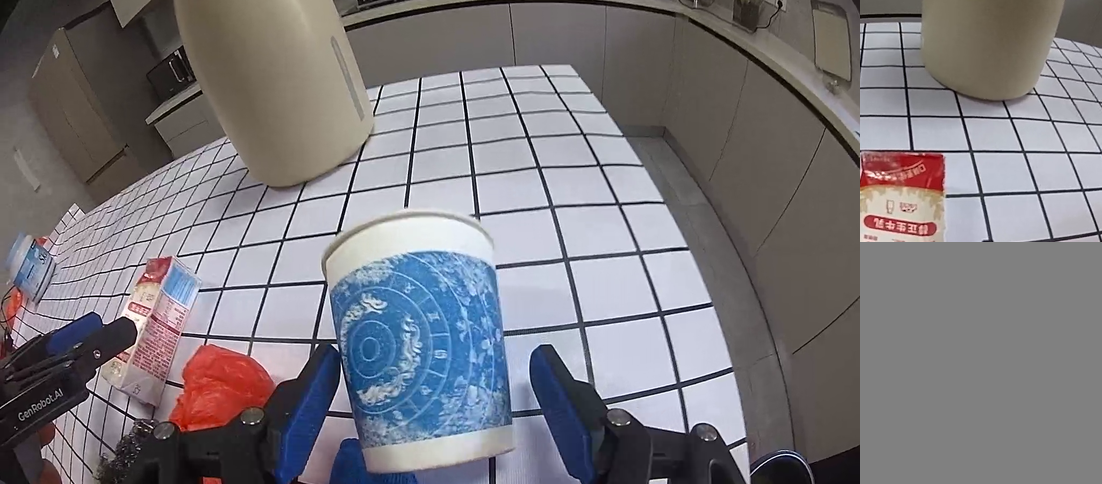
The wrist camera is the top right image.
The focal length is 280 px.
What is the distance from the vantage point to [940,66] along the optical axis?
0.826ft

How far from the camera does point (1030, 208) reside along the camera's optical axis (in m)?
0.192

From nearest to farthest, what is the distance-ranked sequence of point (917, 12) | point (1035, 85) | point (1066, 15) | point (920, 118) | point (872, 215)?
point (872, 215)
point (920, 118)
point (1035, 85)
point (917, 12)
point (1066, 15)

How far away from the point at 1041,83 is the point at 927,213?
22.8cm

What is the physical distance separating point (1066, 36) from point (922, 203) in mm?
1838

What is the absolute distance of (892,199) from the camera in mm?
134

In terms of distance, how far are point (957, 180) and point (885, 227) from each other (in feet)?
0.255

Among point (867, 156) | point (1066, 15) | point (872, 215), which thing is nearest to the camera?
point (872, 215)

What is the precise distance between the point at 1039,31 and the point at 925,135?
0.133 metres

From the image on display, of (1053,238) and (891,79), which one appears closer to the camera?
(1053,238)

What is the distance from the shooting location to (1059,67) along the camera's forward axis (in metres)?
0.359

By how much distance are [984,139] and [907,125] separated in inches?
2.55

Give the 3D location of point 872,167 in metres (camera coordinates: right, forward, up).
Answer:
(-0.061, 0.145, -0.026)

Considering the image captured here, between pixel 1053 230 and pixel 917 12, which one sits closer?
pixel 1053 230

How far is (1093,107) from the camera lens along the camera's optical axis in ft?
1.031

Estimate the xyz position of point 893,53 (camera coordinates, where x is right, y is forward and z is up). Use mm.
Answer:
(-93, 294, 78)

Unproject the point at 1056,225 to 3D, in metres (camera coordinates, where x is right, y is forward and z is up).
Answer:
(0.059, 0.188, -0.071)

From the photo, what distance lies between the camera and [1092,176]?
0.765ft

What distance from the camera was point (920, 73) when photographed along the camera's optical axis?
275 millimetres

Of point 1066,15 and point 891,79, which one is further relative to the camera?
point 1066,15

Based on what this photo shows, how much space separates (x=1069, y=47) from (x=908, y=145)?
1.068 feet

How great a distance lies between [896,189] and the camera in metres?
0.139

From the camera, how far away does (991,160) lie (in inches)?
8.43
